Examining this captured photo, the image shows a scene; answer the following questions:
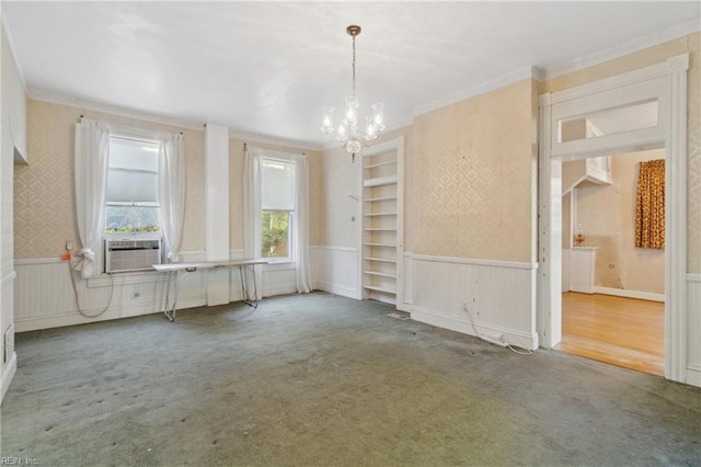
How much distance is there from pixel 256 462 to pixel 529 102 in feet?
13.1

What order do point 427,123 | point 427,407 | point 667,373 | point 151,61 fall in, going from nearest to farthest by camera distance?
1. point 427,407
2. point 667,373
3. point 151,61
4. point 427,123

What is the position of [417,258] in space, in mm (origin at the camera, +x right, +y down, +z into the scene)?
(950, 347, 4816)

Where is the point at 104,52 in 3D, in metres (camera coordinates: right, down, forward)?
(-2.36, -1.74, 3.28)

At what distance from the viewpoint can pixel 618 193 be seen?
6605mm

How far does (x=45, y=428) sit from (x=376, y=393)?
2212 mm

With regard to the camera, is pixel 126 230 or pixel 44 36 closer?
pixel 44 36

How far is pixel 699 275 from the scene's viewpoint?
9.11 feet

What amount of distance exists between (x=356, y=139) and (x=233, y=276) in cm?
402

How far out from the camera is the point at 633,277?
634 centimetres

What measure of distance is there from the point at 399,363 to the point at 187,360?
2050 mm

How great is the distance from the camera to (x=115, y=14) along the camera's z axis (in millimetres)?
2707

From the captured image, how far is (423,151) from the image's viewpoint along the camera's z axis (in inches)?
187

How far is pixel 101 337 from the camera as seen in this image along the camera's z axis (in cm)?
400

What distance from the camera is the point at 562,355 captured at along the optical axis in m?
3.45

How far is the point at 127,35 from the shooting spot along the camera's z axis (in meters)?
3.00

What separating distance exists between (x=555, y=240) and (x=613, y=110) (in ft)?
4.56

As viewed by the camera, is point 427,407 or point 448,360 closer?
point 427,407

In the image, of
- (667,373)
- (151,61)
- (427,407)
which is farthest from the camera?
(151,61)

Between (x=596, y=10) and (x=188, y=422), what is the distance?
13.9 ft

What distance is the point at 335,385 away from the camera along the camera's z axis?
280cm

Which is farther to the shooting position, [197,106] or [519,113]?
[197,106]

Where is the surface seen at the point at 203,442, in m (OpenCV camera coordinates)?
(-0.88, 1.25, 2.05)
